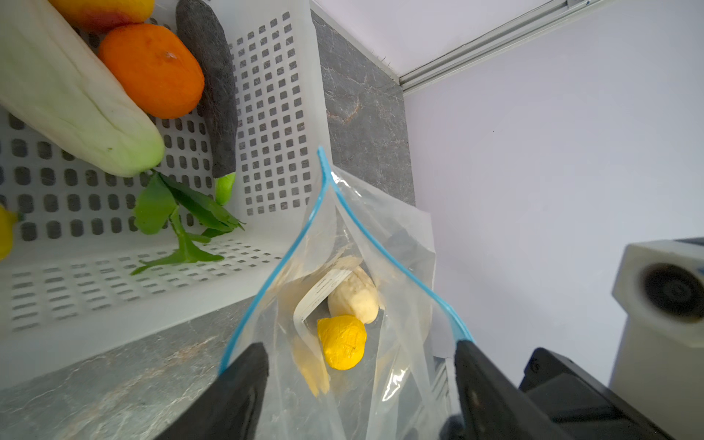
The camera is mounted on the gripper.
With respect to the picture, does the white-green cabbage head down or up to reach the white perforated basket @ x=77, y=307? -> Down.
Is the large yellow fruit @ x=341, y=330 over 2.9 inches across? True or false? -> False.
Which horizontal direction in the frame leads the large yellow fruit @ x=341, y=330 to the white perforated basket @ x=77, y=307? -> Left.
